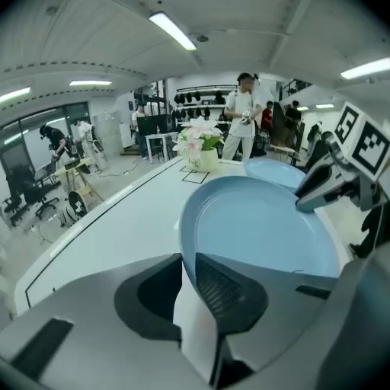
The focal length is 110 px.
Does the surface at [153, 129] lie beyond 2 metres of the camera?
Yes
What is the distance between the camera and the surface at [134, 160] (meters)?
3.39
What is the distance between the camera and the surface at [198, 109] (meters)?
2.62
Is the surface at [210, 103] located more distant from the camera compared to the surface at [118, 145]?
No
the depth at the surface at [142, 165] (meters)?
3.00
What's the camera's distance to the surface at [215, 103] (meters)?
2.48
